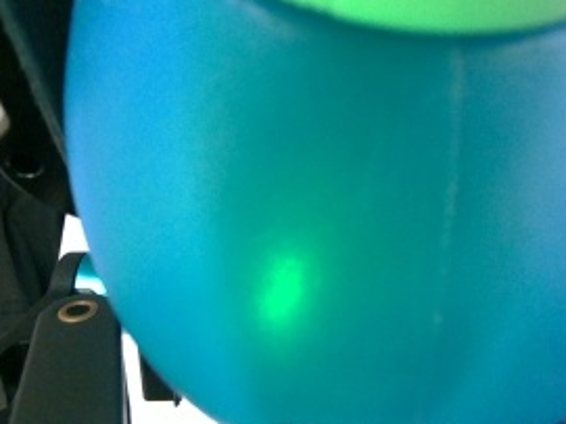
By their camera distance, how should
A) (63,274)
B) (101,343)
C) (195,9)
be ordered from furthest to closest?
1. (63,274)
2. (101,343)
3. (195,9)

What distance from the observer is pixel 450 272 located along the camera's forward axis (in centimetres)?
5.2

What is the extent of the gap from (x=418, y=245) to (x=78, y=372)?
0.052 metres

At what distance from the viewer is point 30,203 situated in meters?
0.352

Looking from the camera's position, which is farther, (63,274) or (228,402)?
(63,274)

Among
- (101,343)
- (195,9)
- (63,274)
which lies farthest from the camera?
(63,274)

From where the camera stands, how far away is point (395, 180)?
0.049m

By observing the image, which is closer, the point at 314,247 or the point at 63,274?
the point at 314,247

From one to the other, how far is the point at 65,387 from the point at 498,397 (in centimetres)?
5.9

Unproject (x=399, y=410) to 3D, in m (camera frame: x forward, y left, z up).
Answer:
(0.059, -0.015, -0.025)

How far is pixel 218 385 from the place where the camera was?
6.1 centimetres

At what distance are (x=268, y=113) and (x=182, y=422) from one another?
293 millimetres

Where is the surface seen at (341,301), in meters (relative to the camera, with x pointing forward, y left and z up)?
(0.053, -0.007, -0.010)

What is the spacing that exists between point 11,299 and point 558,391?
0.342 metres

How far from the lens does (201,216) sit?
0.168 ft

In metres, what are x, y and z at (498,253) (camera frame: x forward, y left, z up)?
(0.052, -0.024, -0.005)

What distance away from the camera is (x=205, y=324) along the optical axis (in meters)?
0.057

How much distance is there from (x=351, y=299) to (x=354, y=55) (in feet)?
0.087

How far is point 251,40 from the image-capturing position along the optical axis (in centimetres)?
4.5

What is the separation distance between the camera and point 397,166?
4.8cm

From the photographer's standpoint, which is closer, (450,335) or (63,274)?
(450,335)

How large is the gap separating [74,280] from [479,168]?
81mm

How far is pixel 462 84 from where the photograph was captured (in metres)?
0.046
